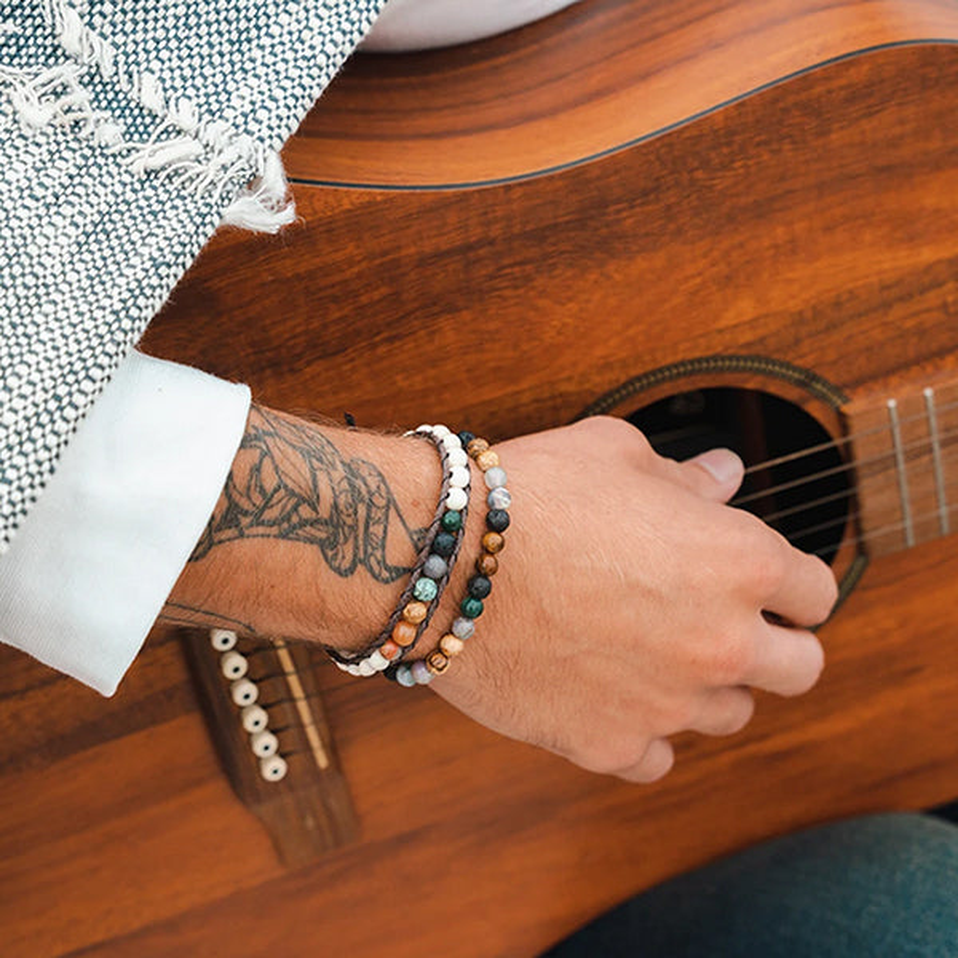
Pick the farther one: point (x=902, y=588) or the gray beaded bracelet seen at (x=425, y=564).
point (x=902, y=588)
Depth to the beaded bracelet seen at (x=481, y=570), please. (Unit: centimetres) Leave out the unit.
50.3
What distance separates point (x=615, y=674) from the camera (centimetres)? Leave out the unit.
54.8
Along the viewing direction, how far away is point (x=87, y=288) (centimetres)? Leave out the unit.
43.4
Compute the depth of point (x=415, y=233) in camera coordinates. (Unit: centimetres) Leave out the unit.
55.6
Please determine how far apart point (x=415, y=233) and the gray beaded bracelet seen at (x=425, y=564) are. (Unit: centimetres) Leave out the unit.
12.4
